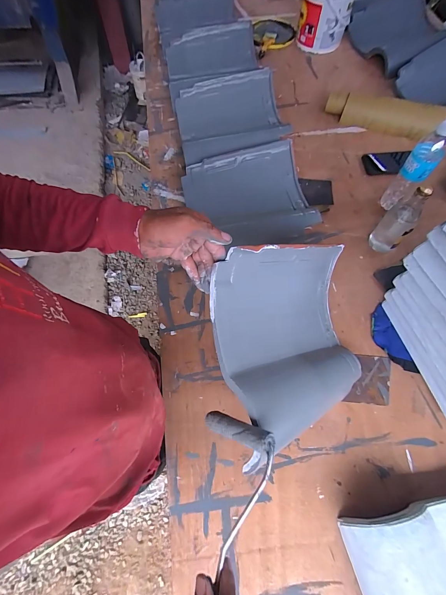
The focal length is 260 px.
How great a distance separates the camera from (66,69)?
189.5 centimetres

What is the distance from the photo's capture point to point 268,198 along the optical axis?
79.6 cm

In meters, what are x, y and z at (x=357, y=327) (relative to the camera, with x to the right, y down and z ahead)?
(0.299, 0.070, 0.600)

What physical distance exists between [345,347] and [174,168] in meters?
0.702

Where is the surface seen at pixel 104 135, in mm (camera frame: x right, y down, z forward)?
(-862, -1158, 1957)

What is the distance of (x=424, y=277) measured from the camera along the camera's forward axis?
0.464 meters

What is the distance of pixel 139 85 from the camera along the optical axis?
2133 millimetres

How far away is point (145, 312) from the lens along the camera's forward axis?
1475 mm

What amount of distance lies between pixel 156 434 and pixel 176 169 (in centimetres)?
73.7

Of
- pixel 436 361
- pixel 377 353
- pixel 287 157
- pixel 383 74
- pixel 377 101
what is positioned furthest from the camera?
pixel 383 74

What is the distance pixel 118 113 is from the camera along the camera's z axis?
2.159 m

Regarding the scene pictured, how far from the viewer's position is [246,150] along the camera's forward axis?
2.486ft

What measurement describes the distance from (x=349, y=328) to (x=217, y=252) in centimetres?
39.0

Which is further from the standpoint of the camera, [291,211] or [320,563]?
[291,211]

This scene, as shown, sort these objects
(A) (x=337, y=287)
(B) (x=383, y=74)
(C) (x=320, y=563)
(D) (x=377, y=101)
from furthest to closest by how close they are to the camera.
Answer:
(B) (x=383, y=74), (D) (x=377, y=101), (A) (x=337, y=287), (C) (x=320, y=563)

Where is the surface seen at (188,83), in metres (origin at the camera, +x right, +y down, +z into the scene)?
(-0.113, -0.674, 0.878)

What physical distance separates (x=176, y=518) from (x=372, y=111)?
3.890 feet

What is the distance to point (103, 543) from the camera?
39.74 inches

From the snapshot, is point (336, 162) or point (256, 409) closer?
point (256, 409)

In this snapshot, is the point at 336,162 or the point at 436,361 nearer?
the point at 436,361

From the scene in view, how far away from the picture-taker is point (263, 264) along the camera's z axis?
0.414m

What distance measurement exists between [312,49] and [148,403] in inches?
53.68

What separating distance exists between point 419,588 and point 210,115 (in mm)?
1145
